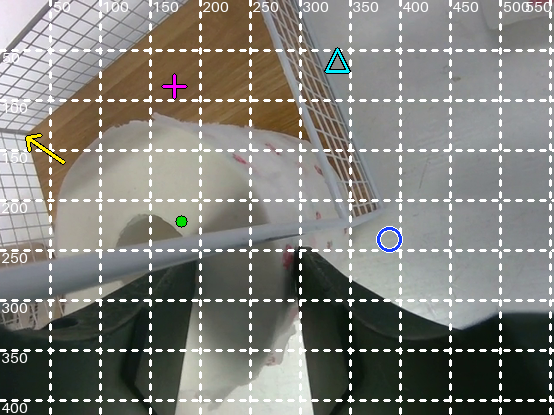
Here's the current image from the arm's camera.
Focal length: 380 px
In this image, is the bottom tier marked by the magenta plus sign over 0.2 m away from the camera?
yes
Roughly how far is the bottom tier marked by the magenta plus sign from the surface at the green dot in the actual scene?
0.176 m
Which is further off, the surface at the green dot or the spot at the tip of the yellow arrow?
the spot at the tip of the yellow arrow
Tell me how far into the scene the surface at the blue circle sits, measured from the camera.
0.233 m
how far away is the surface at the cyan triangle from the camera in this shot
0.239 m
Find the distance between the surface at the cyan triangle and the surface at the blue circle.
0.116 m
